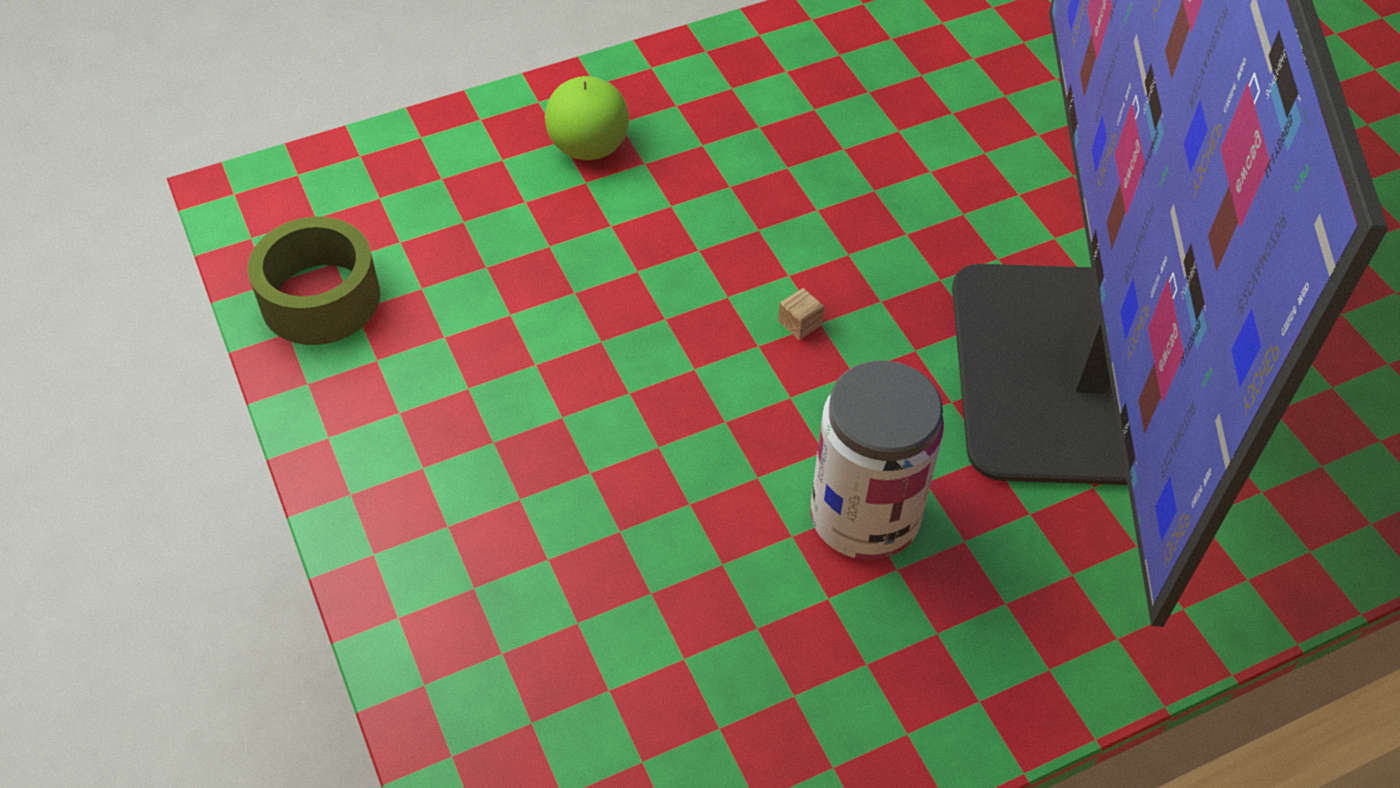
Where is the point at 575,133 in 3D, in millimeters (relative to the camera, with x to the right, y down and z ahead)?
(-110, -231, 1310)

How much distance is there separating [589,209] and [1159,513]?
60.2 centimetres

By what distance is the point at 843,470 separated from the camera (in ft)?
3.372

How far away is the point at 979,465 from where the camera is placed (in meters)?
1.153

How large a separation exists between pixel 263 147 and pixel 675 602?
54.84 inches

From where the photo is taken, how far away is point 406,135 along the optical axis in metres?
1.375

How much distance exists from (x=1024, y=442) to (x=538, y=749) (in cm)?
44.5

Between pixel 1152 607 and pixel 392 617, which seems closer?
pixel 1152 607

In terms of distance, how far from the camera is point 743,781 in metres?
1.007

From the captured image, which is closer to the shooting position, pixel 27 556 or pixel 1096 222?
pixel 1096 222

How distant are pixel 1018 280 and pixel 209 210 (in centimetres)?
71.3

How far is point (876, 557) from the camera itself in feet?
3.619

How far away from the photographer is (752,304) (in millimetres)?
1259

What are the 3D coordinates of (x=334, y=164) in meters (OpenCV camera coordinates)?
(-0.334, -0.210, 1.352)

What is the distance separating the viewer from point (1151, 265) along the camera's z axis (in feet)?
3.156

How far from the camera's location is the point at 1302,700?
1701 mm
